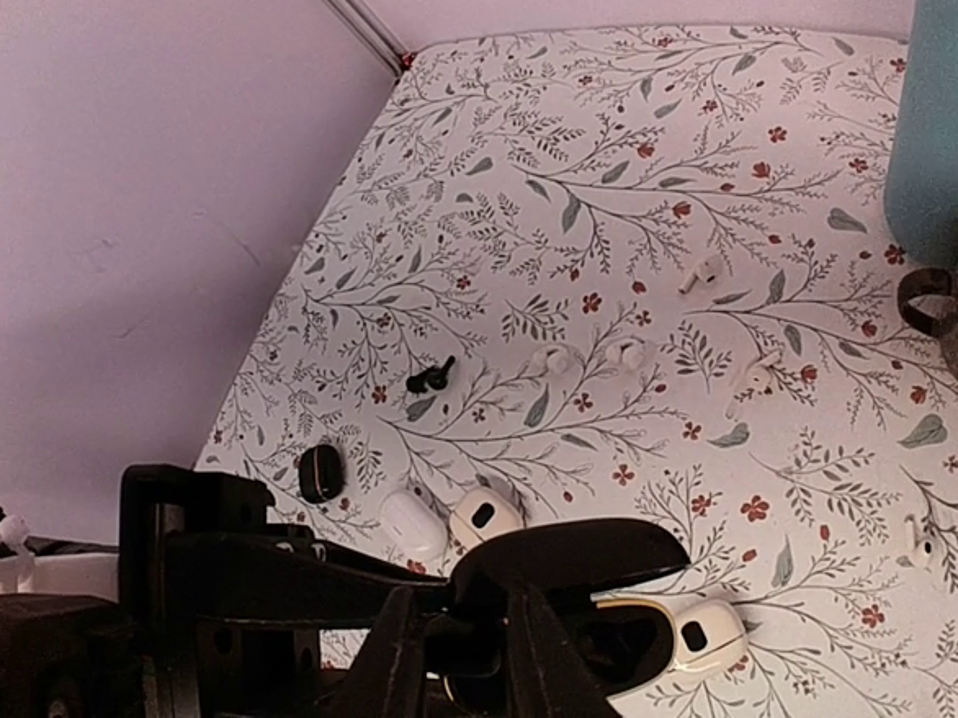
> The blue cup, left or right of the fingertips, and how much in mm? Use a full sentence.
The lateral move that lines the hand up with the blue cup is 261 mm right.
> If the gripper were to line up with the dark mug, would it shift left or right? Use a full sentence.
For alignment with the dark mug, the direction of travel is right.
> How far back from the lens is the blue cup in mm? Tell me briefly.
The depth of the blue cup is 221 mm.
> how far ahead along the gripper direction is the dark mug
(Unit: mm) Use a full sentence.
Projected onto the approach axis, the distance from the fingertips to the dark mug comes to 151 mm.
> Which direction along the image's vertical axis must the gripper shift to point at the blue cup? Use a full sentence.
In the camera picture, the jaws need to travel toward the blue cup by going up.
